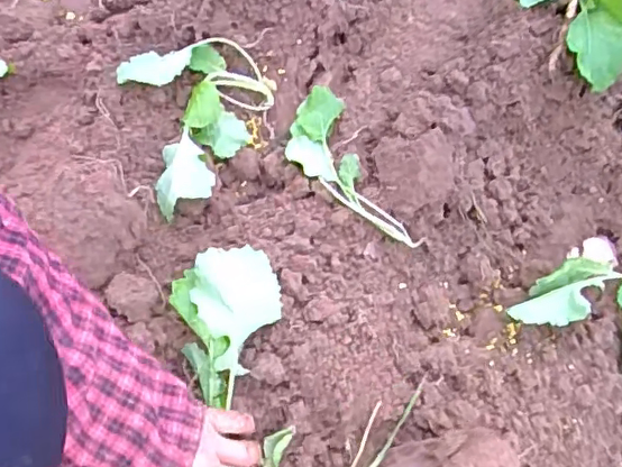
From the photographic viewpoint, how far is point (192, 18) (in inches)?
23.91

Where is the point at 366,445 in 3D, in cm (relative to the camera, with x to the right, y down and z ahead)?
(4.5, 17.2, 52.1)

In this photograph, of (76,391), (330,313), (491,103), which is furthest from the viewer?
(491,103)

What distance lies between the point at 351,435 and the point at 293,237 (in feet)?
0.547

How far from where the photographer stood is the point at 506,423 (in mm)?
534

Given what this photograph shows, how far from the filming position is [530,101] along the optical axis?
600 mm

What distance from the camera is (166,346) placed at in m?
0.504

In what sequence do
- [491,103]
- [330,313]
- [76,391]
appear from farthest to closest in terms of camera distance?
[491,103] → [330,313] → [76,391]

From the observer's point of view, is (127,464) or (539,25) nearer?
(127,464)

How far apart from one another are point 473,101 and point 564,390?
26.6 cm

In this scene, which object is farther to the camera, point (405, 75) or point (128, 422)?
point (405, 75)

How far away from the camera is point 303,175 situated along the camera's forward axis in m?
0.571

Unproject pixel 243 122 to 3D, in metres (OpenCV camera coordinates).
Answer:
(-0.067, -0.110, 0.638)

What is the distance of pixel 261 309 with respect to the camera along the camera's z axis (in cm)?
50.0

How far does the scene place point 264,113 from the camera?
0.643m

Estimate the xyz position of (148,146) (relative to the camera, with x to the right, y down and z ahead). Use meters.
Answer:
(-0.147, -0.079, 0.580)

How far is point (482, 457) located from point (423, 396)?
4.00 inches

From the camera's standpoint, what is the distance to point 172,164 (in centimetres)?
56.0

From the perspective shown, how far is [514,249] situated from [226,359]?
302 millimetres

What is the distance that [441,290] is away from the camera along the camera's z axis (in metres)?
0.591

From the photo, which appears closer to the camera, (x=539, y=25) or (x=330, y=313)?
(x=330, y=313)

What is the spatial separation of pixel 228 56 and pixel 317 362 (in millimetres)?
313

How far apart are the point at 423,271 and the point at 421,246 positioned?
0.023 m
